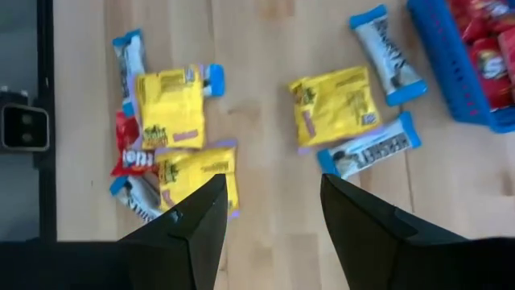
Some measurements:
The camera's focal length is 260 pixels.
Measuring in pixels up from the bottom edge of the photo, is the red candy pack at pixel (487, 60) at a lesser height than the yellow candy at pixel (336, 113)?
no
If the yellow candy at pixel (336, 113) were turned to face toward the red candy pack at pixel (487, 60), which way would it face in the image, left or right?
right
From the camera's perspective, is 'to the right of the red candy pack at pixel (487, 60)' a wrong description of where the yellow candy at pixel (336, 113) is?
yes
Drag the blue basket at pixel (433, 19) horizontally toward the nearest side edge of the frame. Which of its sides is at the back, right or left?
left
